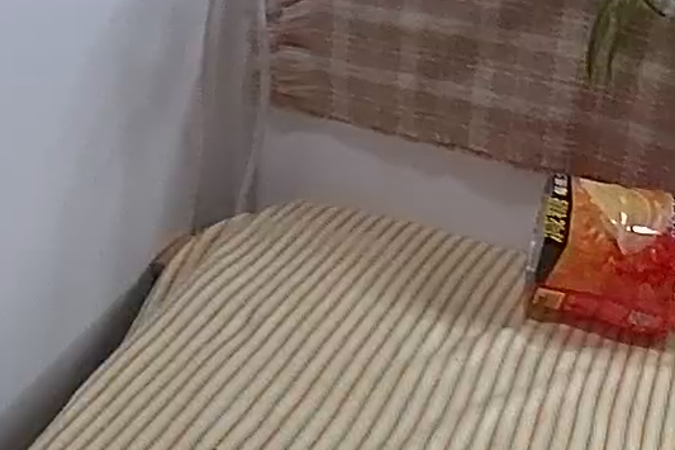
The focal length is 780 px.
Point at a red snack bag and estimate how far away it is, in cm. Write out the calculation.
Location: (621, 259)
Edges: (606, 332), (632, 189)
Size in pixels = sqrt((632 - 606)^2 + (332 - 189)^2) = 145 px
Real size ≈ 8.4 cm
Depth = focal length * real size / size in pixels = 780 * 8.4 / 145 = 45.2 cm
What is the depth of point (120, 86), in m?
0.42
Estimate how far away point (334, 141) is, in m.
0.52
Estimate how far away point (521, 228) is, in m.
0.51
